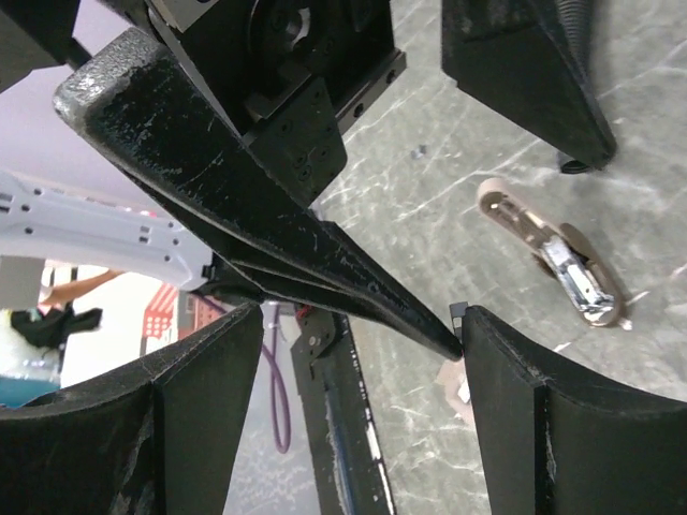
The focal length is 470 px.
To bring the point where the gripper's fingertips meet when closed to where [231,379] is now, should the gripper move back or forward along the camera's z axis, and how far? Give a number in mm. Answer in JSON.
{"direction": "back", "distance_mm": 28}

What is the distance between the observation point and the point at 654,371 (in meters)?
0.242

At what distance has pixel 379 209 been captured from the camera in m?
0.501

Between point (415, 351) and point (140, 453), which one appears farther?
point (415, 351)

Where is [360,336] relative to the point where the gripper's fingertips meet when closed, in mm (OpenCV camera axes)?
(12, 65, 341)

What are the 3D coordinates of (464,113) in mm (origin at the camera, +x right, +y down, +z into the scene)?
(109, -130, 410)

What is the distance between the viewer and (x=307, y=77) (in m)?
0.144

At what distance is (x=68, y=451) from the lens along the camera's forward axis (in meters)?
0.060

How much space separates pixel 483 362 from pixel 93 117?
3.88 inches

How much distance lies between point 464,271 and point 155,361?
310 millimetres

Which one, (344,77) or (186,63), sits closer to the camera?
(186,63)

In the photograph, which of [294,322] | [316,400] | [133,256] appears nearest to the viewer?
[133,256]

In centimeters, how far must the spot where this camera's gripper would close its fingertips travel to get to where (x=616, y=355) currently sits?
19.5

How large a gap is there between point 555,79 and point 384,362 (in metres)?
0.342

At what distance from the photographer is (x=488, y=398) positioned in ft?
0.362

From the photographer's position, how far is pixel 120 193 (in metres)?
0.768

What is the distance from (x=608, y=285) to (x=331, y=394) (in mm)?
331

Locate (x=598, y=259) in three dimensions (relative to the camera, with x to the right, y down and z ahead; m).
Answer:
(0.159, 0.001, 0.277)

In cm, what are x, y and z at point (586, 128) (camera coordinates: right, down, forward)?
(8.4, -4.5, 15.4)

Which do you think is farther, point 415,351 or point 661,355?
point 415,351

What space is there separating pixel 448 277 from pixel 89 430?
0.352 metres

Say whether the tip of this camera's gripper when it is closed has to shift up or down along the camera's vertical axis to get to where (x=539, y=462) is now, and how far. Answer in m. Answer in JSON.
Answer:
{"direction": "down", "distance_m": 0.017}

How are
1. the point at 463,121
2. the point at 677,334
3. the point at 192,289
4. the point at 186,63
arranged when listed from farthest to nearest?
1. the point at 192,289
2. the point at 463,121
3. the point at 677,334
4. the point at 186,63

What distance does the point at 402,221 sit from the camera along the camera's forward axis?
0.462 m

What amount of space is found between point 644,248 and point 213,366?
255mm

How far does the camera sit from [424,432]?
0.387m

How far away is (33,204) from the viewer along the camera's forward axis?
40.0 cm
